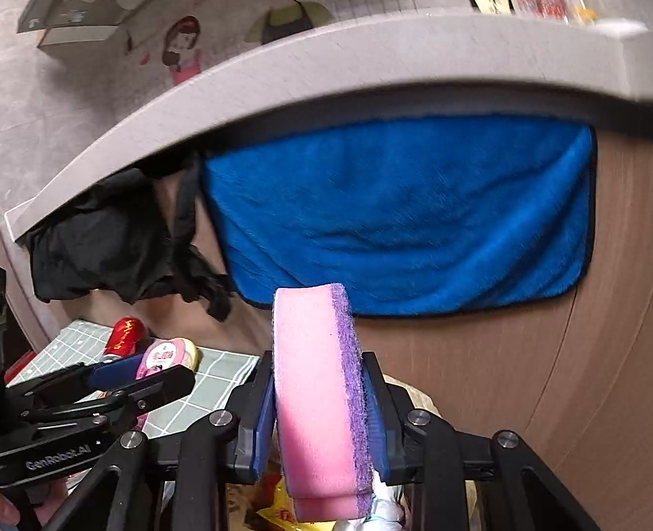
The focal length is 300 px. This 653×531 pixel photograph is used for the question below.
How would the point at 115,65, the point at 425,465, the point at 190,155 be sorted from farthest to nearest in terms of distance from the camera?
the point at 115,65 > the point at 190,155 > the point at 425,465

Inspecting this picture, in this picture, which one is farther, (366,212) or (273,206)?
(273,206)

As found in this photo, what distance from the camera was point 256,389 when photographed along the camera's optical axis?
0.296 feet

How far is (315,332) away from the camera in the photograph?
0.358ft

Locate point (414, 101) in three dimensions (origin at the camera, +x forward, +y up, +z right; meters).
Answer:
(0.194, 0.121, 0.065)

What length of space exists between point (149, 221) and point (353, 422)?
0.347 meters

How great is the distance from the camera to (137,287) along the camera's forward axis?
379 mm

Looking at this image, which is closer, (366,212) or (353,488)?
(353,488)

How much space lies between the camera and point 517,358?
0.261 m

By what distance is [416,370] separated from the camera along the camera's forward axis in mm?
308

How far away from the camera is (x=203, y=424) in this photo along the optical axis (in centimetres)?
7.1

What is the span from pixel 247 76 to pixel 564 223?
0.914 ft

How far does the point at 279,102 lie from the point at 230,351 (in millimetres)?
329

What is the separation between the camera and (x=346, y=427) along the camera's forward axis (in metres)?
0.090

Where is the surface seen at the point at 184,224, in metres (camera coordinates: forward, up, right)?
(0.268, 0.041, -0.136)

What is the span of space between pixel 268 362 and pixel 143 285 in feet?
1.193

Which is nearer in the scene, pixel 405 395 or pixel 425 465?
pixel 425 465

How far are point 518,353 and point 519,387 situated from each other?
55mm

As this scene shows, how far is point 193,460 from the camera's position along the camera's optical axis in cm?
5.8

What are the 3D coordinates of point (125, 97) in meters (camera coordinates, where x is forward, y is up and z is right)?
(0.900, 0.709, -0.818)

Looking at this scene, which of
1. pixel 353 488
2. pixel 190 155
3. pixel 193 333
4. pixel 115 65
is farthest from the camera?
pixel 115 65

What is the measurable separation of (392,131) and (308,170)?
0.076 m

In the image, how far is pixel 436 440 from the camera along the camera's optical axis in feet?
0.219
